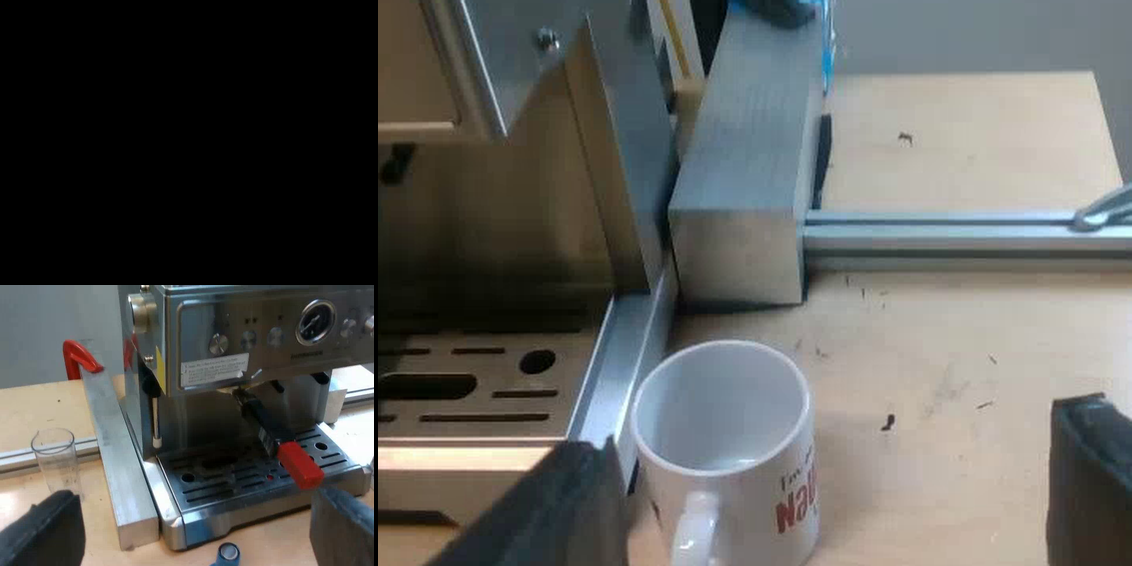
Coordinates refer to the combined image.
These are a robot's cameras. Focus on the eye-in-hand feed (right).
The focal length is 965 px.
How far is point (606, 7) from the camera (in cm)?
48.7
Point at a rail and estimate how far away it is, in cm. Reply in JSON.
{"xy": [987, 241], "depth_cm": 62.2}
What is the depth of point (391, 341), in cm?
53.6
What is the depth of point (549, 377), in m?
0.507
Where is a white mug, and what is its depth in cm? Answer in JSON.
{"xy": [725, 451], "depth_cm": 51.2}
